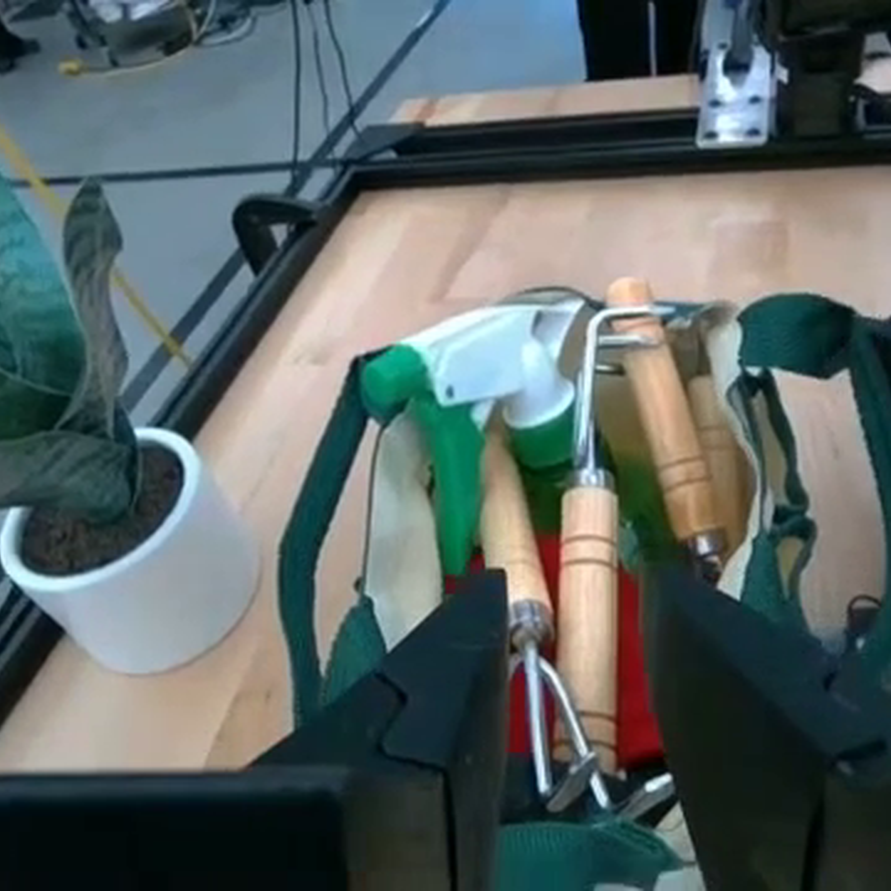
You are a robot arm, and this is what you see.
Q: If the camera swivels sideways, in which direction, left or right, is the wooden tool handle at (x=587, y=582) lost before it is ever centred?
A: left
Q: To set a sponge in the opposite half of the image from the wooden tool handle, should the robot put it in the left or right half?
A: left
